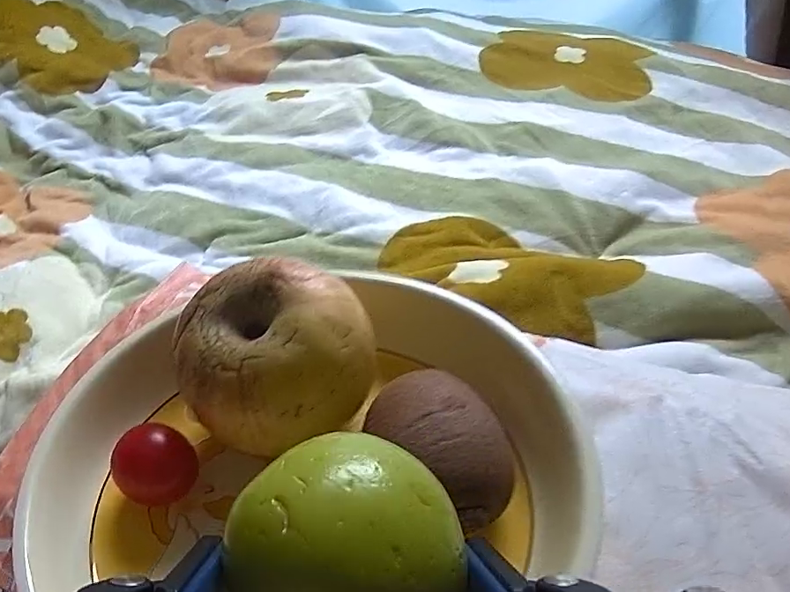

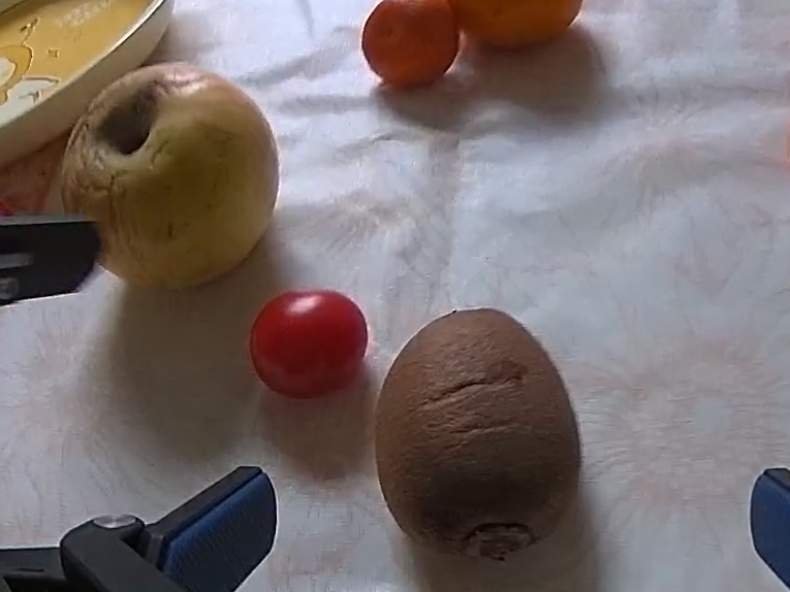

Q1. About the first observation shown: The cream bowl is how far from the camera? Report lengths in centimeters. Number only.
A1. 20.5

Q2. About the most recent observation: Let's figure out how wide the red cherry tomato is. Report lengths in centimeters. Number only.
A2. 3.3

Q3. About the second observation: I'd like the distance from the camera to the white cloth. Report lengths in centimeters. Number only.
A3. 24.7

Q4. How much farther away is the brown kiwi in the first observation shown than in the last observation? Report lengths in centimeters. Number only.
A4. 3.4

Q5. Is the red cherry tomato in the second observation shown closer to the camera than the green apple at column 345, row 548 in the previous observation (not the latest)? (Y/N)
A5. N

